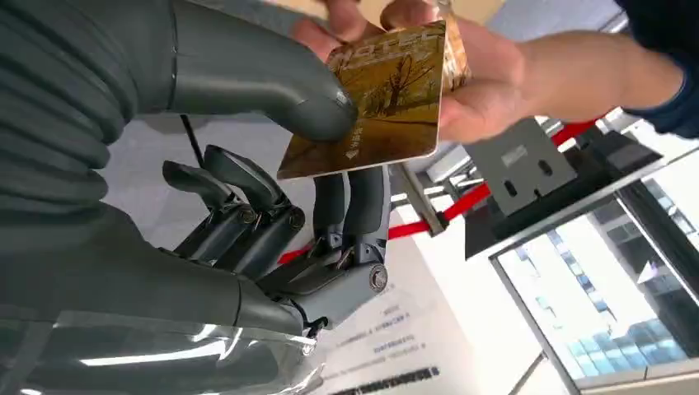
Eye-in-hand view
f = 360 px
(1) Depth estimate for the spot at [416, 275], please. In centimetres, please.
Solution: 260.0 centimetres
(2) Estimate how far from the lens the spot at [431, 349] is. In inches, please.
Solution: 101.2 inches
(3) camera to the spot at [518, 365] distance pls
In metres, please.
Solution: 2.507 metres
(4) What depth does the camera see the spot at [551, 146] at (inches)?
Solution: 34.2 inches
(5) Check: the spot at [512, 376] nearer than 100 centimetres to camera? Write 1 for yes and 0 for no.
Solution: 0
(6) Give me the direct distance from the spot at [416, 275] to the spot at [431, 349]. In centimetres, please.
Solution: 54.4 centimetres
